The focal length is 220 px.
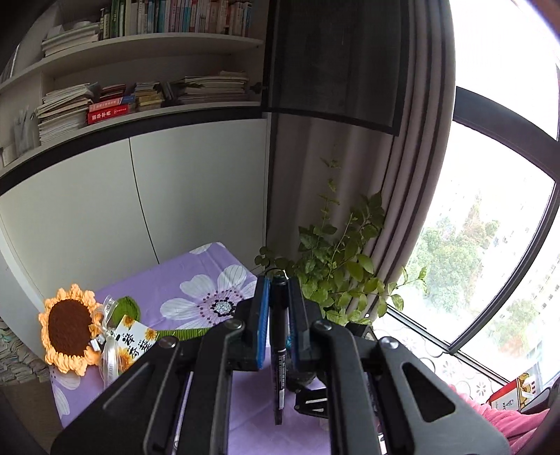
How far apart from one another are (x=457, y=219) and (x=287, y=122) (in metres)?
0.827

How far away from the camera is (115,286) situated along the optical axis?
0.407 m

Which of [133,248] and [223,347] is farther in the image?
[133,248]

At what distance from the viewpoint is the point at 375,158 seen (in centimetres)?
61.9

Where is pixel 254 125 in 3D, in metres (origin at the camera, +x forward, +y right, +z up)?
(0.746, -0.099, 0.392)

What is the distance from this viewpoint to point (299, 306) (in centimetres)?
9.2

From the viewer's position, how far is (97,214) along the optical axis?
471 mm

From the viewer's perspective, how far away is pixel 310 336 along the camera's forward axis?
74mm

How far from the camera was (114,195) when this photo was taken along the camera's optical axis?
0.494 meters

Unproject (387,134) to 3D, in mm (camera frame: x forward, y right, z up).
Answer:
(551, 325, 285)

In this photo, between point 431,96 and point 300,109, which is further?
point 300,109

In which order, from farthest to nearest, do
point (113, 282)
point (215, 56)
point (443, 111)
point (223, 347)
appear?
point (215, 56), point (113, 282), point (443, 111), point (223, 347)

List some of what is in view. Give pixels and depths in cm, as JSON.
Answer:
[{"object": "black marker", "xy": [279, 354], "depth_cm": 11.6}]

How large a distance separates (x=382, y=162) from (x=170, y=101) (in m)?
0.773

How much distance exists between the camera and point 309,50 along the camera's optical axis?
53.4 cm

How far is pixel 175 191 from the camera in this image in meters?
0.652

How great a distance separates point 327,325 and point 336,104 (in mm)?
667

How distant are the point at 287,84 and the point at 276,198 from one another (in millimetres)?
526
